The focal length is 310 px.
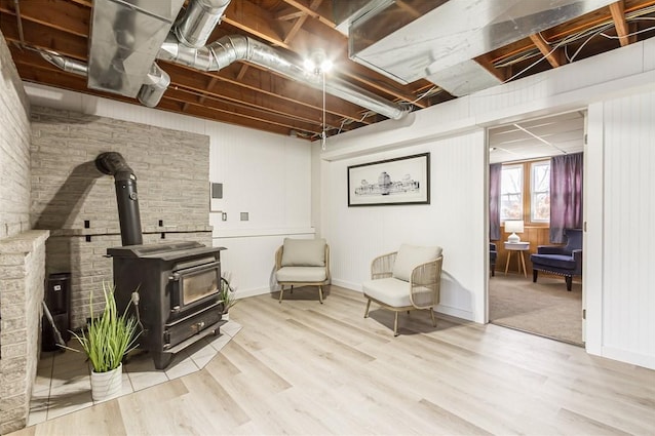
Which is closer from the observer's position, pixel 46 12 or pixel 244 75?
pixel 46 12

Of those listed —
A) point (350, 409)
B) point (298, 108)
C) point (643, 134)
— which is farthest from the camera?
point (298, 108)

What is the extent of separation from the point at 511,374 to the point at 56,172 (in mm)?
4623

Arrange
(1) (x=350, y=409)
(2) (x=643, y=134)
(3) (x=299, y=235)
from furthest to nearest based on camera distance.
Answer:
(3) (x=299, y=235)
(2) (x=643, y=134)
(1) (x=350, y=409)

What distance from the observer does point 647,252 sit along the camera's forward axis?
246 centimetres

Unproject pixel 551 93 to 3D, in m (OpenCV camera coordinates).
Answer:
(2.05, -1.13, 2.81)

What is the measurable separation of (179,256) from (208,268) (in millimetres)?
442

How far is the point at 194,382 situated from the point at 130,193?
1.82m

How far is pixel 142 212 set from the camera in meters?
3.68

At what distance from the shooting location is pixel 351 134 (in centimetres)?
474

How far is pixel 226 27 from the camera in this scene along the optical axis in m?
2.55

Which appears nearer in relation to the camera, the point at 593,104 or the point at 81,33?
the point at 81,33

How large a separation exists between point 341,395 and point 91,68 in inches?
117

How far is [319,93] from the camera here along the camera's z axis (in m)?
3.80

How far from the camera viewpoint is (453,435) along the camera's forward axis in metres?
1.72

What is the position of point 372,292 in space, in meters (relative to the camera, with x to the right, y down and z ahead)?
(0.50, 0.84, 3.46)

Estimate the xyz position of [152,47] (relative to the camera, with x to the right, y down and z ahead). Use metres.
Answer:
(-1.17, -1.14, 2.05)

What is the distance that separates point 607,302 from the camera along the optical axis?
2.64 m

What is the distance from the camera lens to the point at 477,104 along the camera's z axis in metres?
3.35

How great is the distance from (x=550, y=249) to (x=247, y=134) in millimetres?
5676

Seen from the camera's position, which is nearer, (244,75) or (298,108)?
(244,75)

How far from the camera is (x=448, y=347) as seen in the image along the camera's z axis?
112 inches

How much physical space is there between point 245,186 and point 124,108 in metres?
1.76
